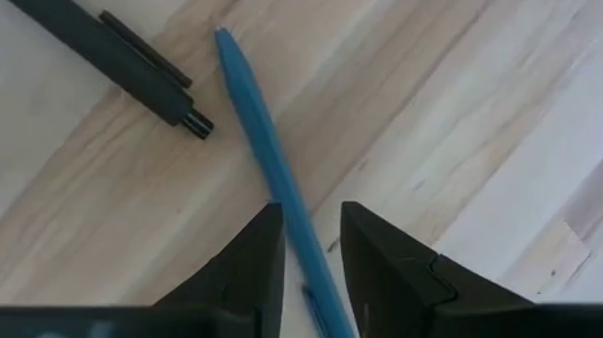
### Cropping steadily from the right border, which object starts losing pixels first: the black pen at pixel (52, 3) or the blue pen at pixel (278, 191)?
the blue pen

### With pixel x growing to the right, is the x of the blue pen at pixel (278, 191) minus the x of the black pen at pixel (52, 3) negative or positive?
positive

